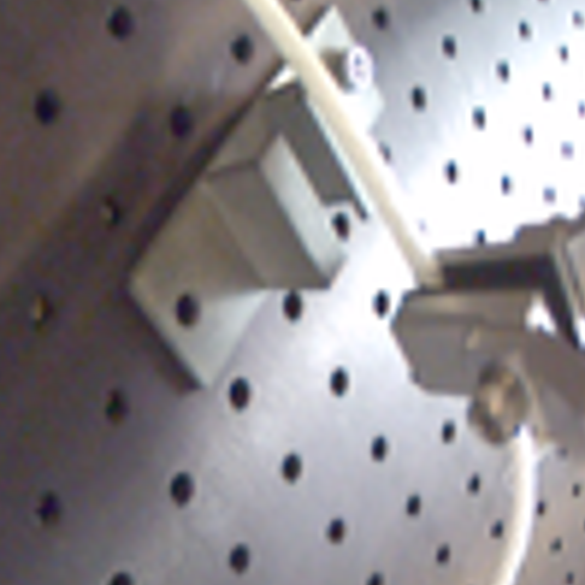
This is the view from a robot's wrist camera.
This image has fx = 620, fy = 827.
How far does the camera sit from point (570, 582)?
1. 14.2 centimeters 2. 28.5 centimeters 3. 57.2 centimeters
2. 28.5 centimeters

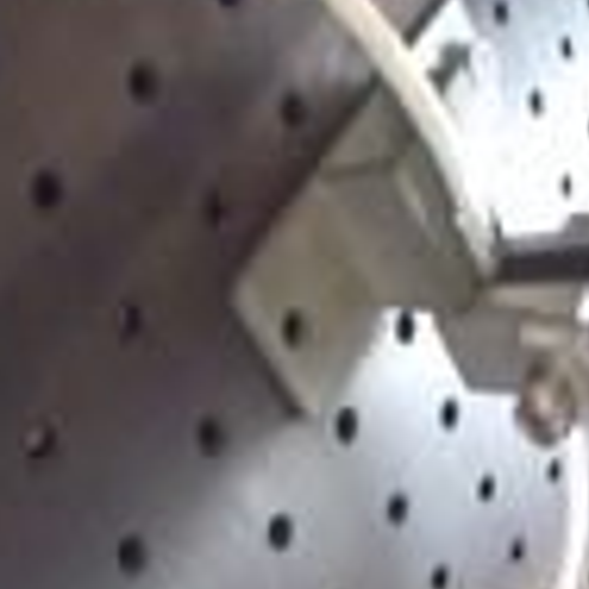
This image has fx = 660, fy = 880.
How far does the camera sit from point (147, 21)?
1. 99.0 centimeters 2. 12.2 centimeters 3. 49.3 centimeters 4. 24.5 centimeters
2. 12.2 centimeters

